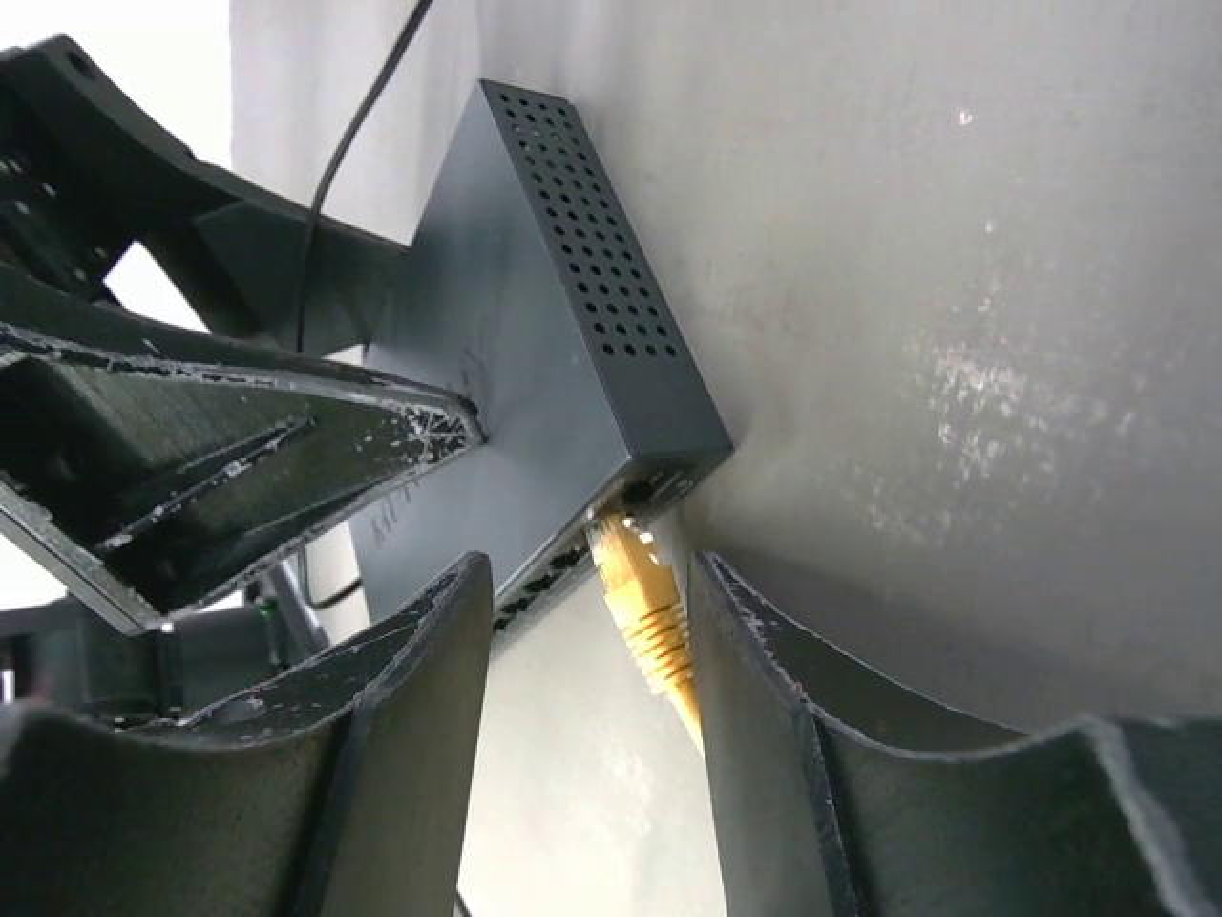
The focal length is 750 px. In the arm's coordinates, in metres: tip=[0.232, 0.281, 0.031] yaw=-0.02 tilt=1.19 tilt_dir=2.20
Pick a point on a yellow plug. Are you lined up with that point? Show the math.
Yellow plug: pixel (642, 593)
Where the gripper would land if it went straight down: (607, 564)
Gap right in the image ≈ 0.008 m
Gap up in the image ≈ -0.005 m
Image right, in the arm's axes = (cos(yaw), sin(yaw)) = (cos(-0.02), sin(-0.02)) = (1.000, -0.020)
Image up, in the arm's axes = (-sin(yaw), cos(yaw)) = (0.020, 1.000)
Move = gap right × image right + gap up × image up = 0.008 × (1.000, -0.020) + (-0.005) × (0.020, 1.000) = (0.008, -0.005) m
New position = tip + move = (0.232, 0.281) + (0.008, -0.005) = (0.240, 0.276) m
Length of the move = √(0.008² + (-0.005)²) = 0.009 m
Lined up (within 0.02 m)? 0.009 < 0.02, so yes
